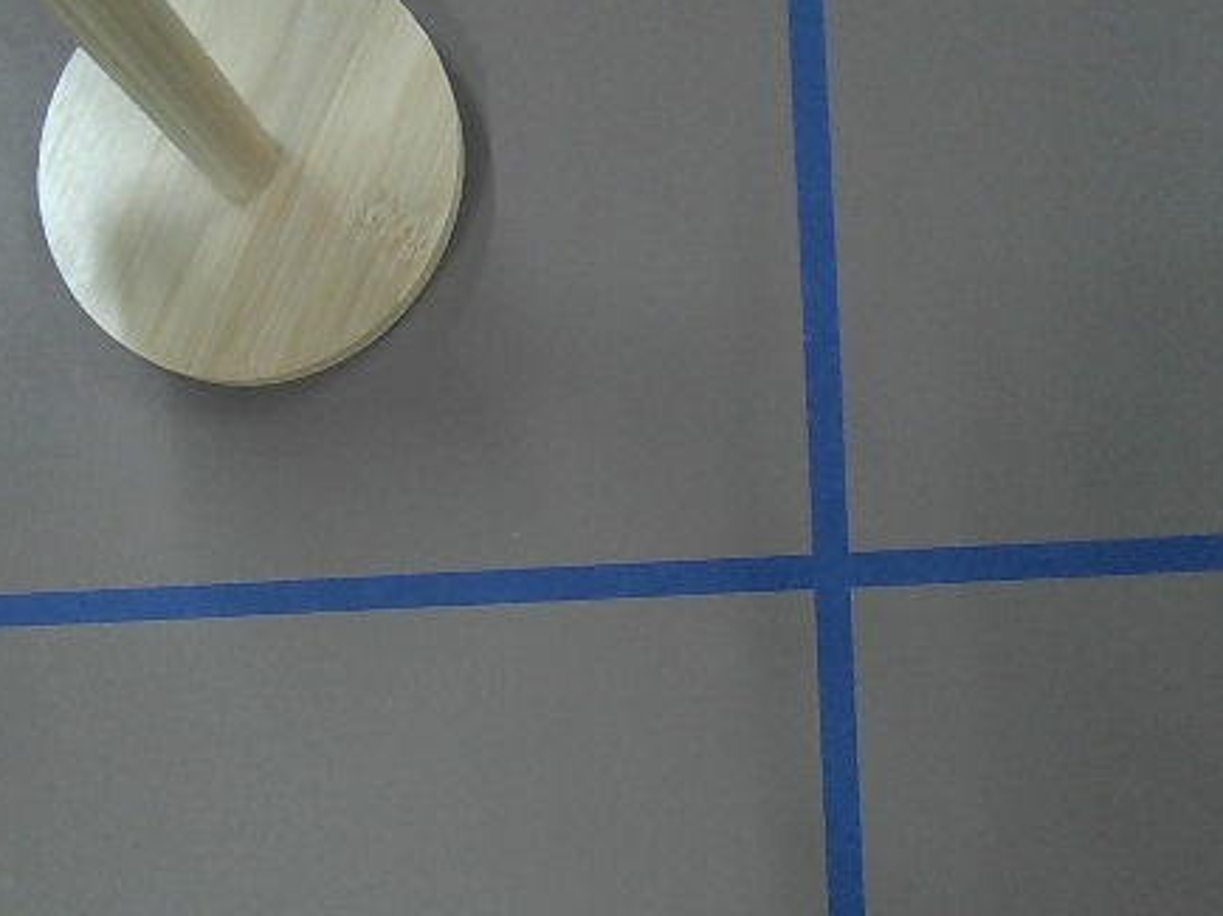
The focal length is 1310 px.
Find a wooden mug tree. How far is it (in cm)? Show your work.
Pixel: (249, 224)
Edge pixels: (38, 176), (460, 176)
Apparent size = 460 - 38 = 422 px
Real size ~ 12.7 cm
Distance = focal length * real size / apparent size = 1310 * 12.7 / 422 = 39.4 cm
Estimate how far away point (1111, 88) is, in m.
0.36
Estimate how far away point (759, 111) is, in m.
0.37
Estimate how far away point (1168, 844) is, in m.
0.36
